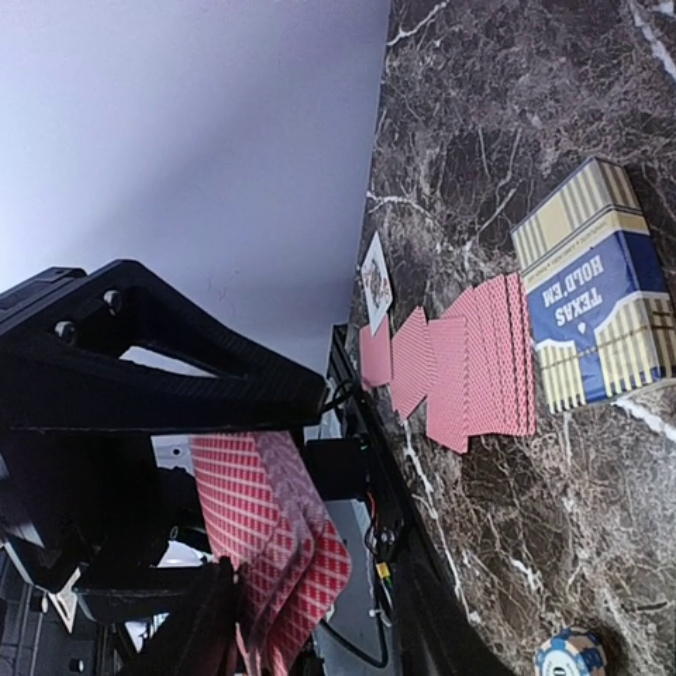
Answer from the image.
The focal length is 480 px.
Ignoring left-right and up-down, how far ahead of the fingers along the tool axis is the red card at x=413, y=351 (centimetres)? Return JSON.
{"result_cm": 28.3}
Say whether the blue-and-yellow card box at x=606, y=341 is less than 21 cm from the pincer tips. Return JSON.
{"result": true}
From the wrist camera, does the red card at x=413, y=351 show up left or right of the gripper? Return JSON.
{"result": "right"}
